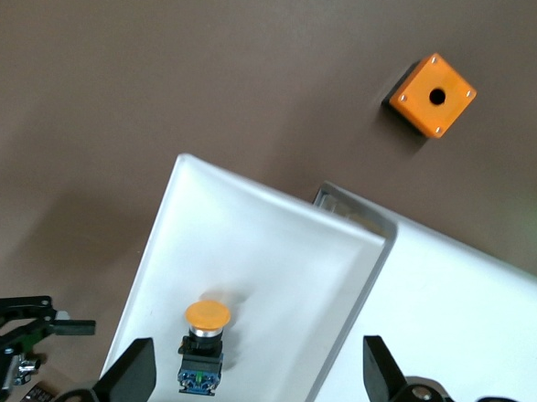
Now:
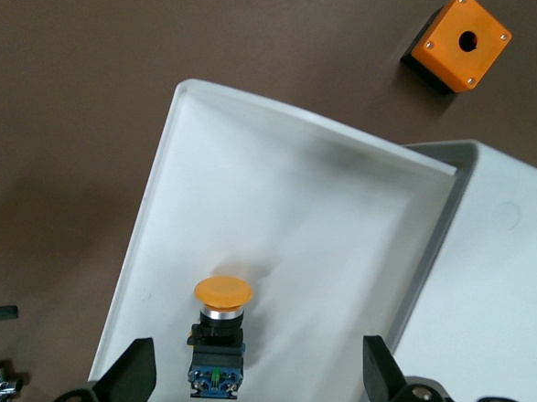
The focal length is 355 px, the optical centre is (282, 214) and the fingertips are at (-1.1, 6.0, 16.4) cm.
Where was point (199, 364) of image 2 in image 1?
[187, 368]
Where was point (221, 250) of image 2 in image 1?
[208, 280]
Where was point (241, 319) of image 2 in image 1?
[220, 336]
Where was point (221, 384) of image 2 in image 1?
[203, 384]
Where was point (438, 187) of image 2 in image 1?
[373, 250]
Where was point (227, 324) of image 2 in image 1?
[209, 340]
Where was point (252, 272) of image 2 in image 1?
[232, 298]
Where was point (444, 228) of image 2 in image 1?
[369, 287]
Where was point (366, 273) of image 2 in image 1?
[321, 303]
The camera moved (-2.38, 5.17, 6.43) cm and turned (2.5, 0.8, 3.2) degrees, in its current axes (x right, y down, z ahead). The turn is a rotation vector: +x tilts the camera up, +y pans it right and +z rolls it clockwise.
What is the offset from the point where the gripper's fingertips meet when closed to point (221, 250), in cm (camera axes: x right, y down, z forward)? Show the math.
Same point in image 1: (208, 280)
Lens distortion: small
Corrected for the turn = (208, 280) rotated by (-2.5, -0.8, -3.2) degrees = (206, 301)
Parallax in y = 301 - 250 = 51 px
Pixels from centre = 301 - 214 = 87 px
Depth = (focal length * move down - pixels from centre * move ahead) / parallax = (355 * 5.17 - 87 * 6.43) / 51 = (1835.35 - 559.41) / 51 = 1275.94 / 51 = 25.0 cm
Right of the camera = (x - centre x) * depth / focal length = (221 - 282) * 25.0 / 355 = -4.3 cm
Down from the camera = (y - centre y) * depth / focal length = (250 - 214) * 25.0 / 355 = 2.5 cm
From the fingertips = (right, down, depth) - fingertips = (-4.3, 2.5, 25.0) - (-1.1, 6.0, 16.4) = (-3.2, -3.5, 8.6) cm
Between the fingers? no
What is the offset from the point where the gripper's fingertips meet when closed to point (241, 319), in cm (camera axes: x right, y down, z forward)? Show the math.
Same point in image 1: (220, 336)
Lens distortion: small
Corrected for the turn = (220, 336) rotated by (-2.5, -0.8, -3.2) degrees = (221, 357)
Parallax in y = 357 - 319 = 38 px
Pixels from centre = 357 - 214 = 143 px
Depth = (focal length * move down - pixels from centre * move ahead) / parallax = (355 * 5.17 - 143 * 6.43) / 38 = (1835.35 - 919.49) / 38 = 915.86 / 38 = 24.1 cm
Right of the camera = (x - centre x) * depth / focal length = (241 - 282) * 24.1 / 355 = -2.8 cm
Down from the camera = (y - centre y) * depth / focal length = (319 - 214) * 24.1 / 355 = 7.1 cm
From the fingertips = (right, down, depth) - fingertips = (-2.8, 7.1, 24.1) - (-1.1, 6.0, 16.4) = (-1.7, 1.1, 7.7) cm
Between the fingers? no
